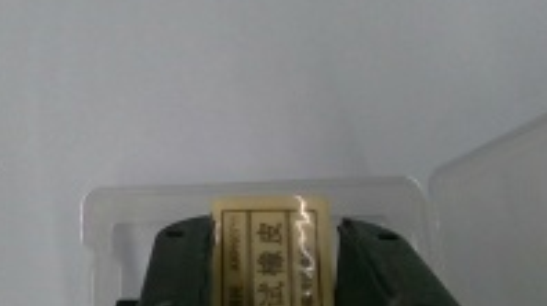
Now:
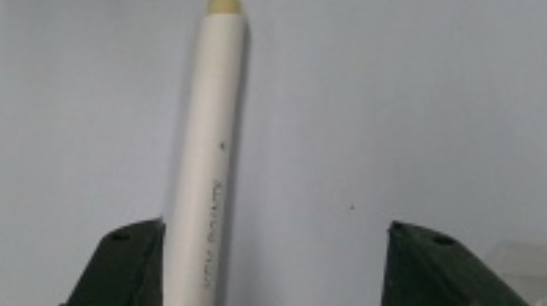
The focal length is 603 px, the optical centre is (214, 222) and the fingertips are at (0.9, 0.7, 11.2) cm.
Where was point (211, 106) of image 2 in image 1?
out of view
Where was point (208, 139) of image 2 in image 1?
out of view
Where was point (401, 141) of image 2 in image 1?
[50, 98]
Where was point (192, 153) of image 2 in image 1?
out of view
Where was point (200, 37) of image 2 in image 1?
out of view
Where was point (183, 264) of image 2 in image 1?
out of view
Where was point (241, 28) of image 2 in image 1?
out of view
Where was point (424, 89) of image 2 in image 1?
[76, 41]
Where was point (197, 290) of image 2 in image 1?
out of view
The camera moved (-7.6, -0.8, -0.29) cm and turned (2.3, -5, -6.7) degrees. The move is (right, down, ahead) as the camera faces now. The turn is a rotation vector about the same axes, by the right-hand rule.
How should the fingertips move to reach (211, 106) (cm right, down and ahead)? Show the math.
Same point in image 1: out of view, so can't triangulate
Estimated depth ≈ 15.9 cm
Right of the camera = (x − centre x) × depth ÷ focal length = (211 − 214) × 15.9 ÷ 603 = -0.1 cm
Down from the camera = (y − centre y) × depth ÷ focal length = (106 − 222) × 15.9 ÷ 603 = -3.1 cm
Offset = (right, down, depth) − fingertips = (-0.1, -3.1, 15.9) − (0.9, 0.7, 11.2) = (-1.0, -3.8, 4.7) cm
Between the fingers? no
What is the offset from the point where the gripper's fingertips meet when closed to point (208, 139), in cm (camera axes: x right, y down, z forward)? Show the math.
Same point in image 1: out of view, so can't triangulate
Estimated depth ≈ 15.5 cm
Right of the camera = (x − centre x) × depth ÷ focal length = (208 − 214) × 15.5 ÷ 603 = -0.2 cm
Down from the camera = (y − centre y) × depth ÷ focal length = (139 − 222) × 15.5 ÷ 603 = -2.1 cm
Offset = (right, down, depth) − fingertips = (-0.2, -2.1, 15.5) − (0.9, 0.7, 11.2) = (-1.1, -2.8, 4.3) cm
Between the fingers? no
